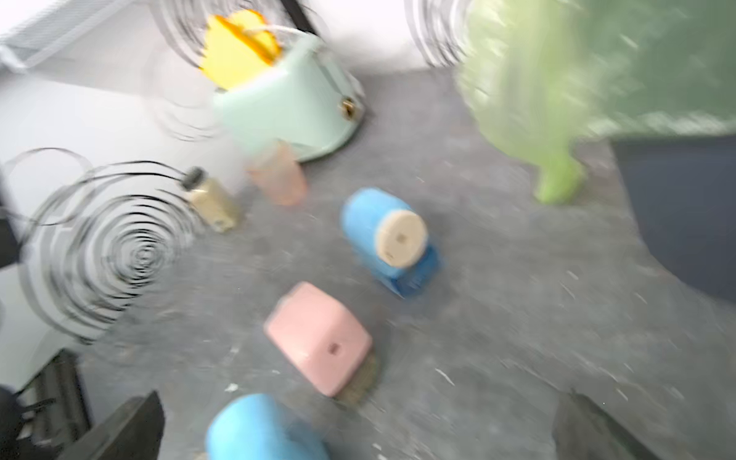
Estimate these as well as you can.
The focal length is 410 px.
Which is farther from the spot the photo was taken from, the spot at (254, 56) or the spot at (731, 322)? Answer: the spot at (254, 56)
Please tell me the depth of the spot at (119, 16) as seen from the camera. Answer: 26.5 inches
Which is nearer to the camera, would you say: the spot at (104, 272) or the spot at (443, 357)? Answer: the spot at (443, 357)
For this image, determine the depth of the spot at (44, 400). Answer: 24.4 inches
How far is the spot at (455, 401) from where the picture was taken? Answer: 12.4 inches
